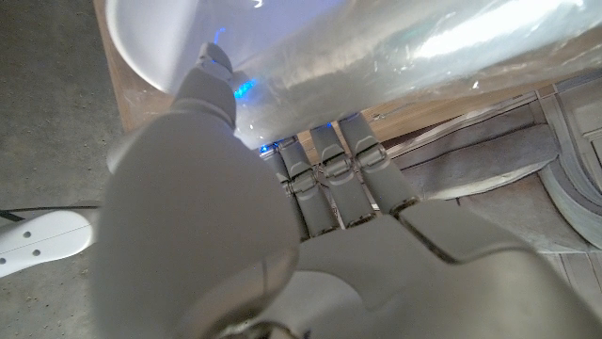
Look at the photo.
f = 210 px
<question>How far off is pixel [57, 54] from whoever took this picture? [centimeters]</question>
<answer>65.2 centimeters</answer>
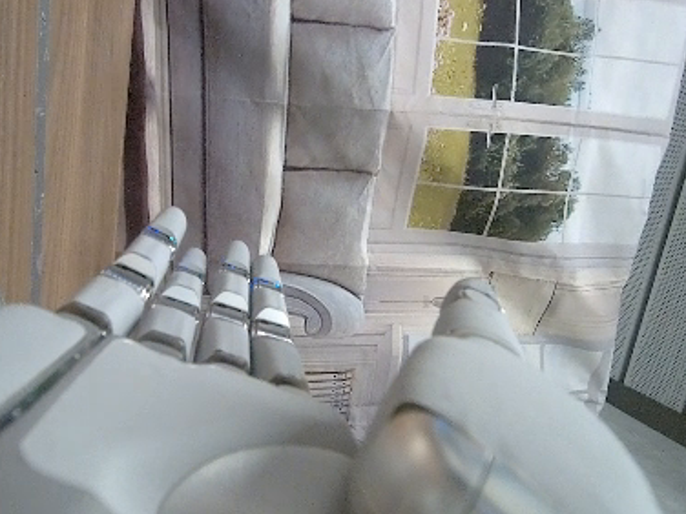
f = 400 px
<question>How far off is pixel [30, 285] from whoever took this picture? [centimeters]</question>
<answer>31.3 centimeters</answer>
